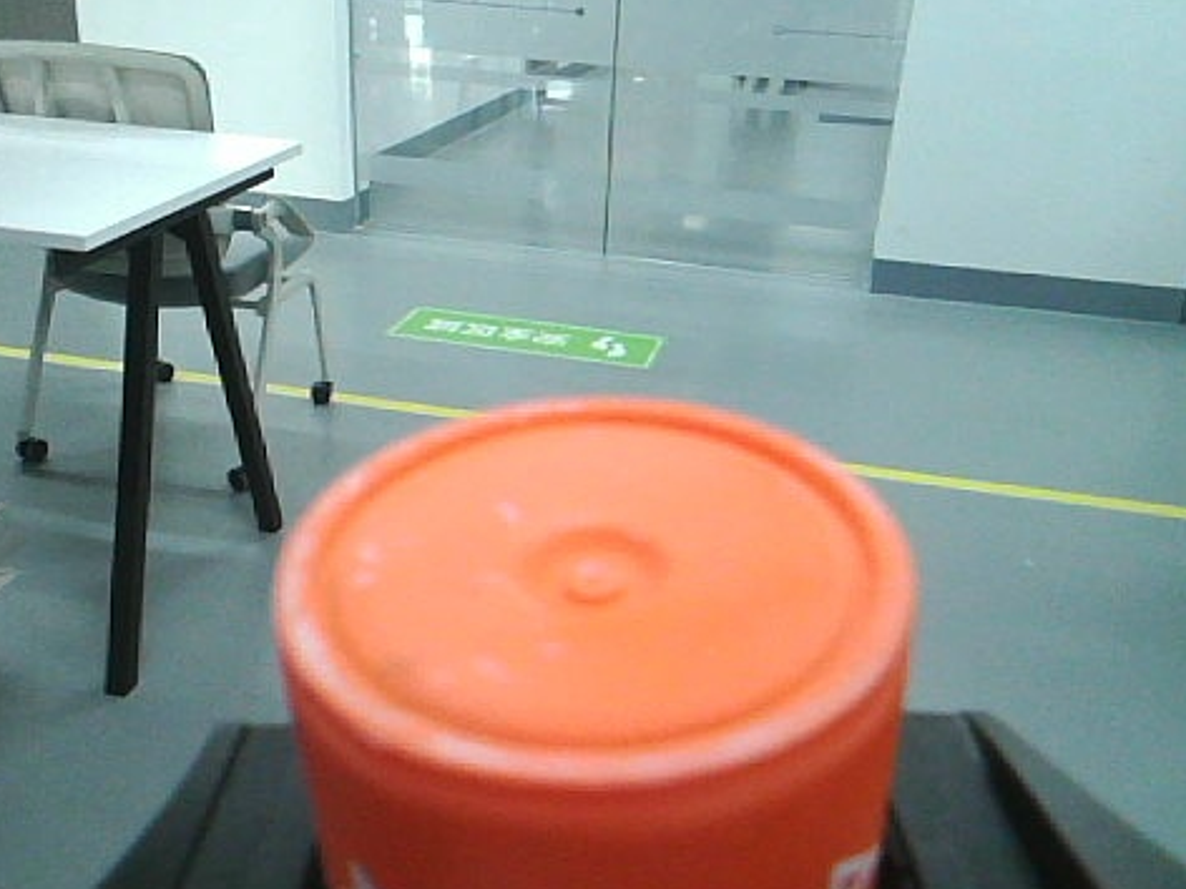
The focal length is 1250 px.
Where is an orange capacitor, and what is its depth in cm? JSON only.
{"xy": [601, 757], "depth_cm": 7.0}
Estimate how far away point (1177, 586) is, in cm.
235.3
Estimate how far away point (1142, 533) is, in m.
2.542
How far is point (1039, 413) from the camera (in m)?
3.120
